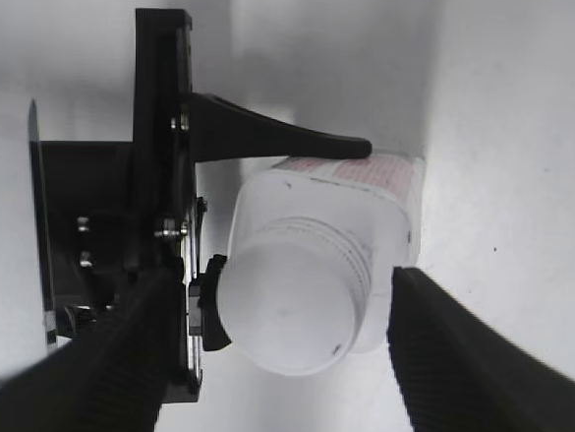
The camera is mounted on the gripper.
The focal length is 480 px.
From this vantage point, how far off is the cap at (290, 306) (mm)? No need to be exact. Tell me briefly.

Estimated at 123 mm.

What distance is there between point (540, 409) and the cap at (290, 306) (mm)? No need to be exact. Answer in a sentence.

The distance is about 66 mm.

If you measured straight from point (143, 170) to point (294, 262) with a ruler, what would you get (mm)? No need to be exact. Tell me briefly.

Estimated: 73 mm.

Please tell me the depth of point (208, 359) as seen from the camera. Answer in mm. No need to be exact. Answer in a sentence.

I'd say 299 mm.

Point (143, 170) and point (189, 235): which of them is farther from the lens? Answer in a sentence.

It's point (189, 235).

